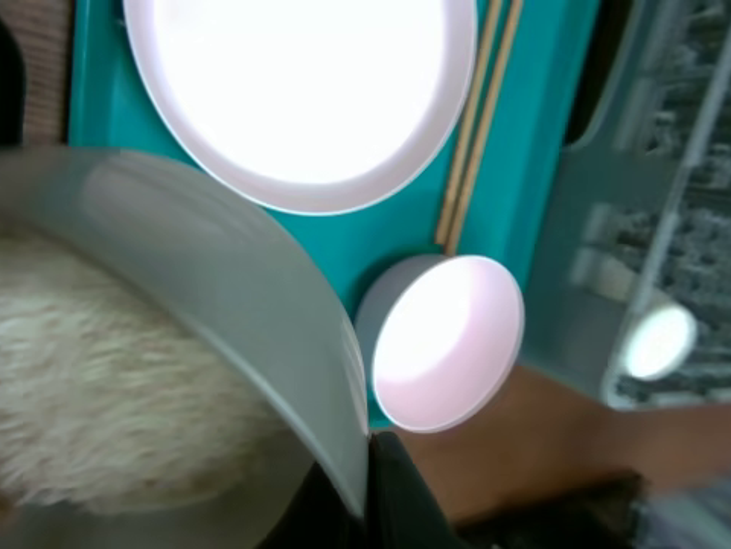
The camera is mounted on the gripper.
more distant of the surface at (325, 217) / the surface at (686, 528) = surface at (686, 528)
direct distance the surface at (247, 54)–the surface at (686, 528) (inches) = 43.7
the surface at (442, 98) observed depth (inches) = 11.7
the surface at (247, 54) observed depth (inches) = 9.7
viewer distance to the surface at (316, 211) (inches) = 10.6
